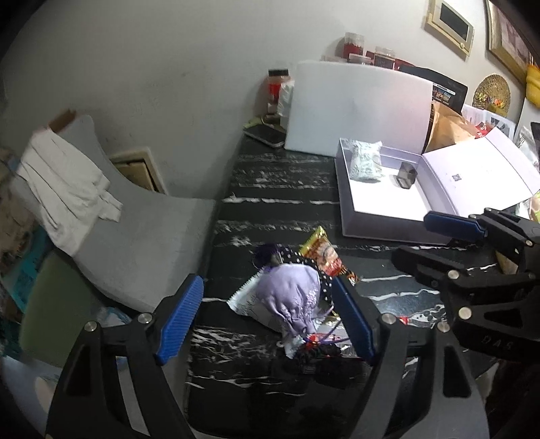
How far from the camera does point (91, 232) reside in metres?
0.540

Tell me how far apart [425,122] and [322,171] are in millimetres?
290

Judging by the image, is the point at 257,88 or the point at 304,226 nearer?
the point at 304,226

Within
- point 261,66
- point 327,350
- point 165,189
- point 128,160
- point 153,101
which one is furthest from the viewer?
point 165,189

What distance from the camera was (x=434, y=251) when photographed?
0.278 m

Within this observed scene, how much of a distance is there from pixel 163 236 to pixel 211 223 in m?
0.186

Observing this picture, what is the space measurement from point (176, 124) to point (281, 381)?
0.801 metres

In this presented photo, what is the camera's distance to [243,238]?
319 millimetres

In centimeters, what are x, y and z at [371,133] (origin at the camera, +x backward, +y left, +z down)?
(-40.4, -24.0, -19.2)

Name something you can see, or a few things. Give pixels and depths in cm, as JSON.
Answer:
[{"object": "black marble table", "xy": [277, 209], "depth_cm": 35.7}, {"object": "lilac pouch", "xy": [290, 297], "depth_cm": 17.5}]

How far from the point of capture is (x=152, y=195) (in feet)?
2.608

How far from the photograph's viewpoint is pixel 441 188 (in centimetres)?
30.6

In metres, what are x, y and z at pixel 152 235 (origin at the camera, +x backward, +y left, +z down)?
(-0.673, 0.419, 0.066)

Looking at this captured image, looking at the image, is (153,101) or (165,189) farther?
(165,189)

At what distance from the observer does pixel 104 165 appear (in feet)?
2.012

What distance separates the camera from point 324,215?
344 mm

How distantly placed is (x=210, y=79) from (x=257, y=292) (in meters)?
0.647

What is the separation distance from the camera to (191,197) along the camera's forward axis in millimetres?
935
